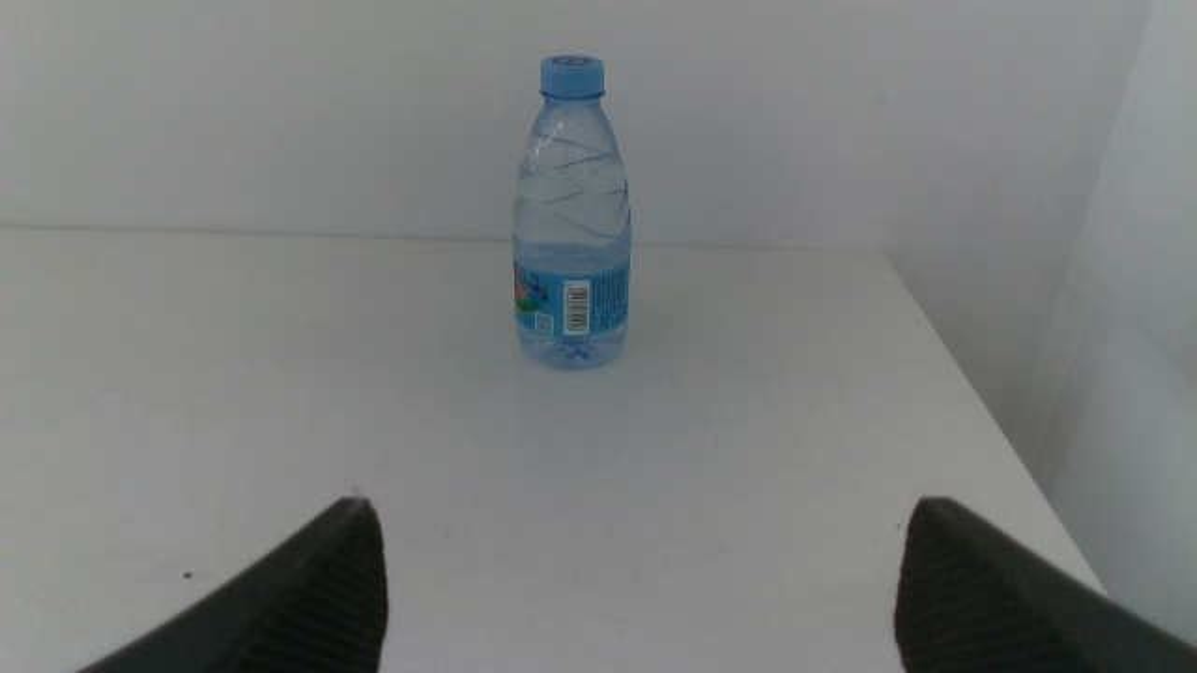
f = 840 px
The real width of the bottle at (571, 236) is roughly 6.1 centimeters.
The distance between the camera and the bottle at (571, 236) comes out to 44.4 centimeters.
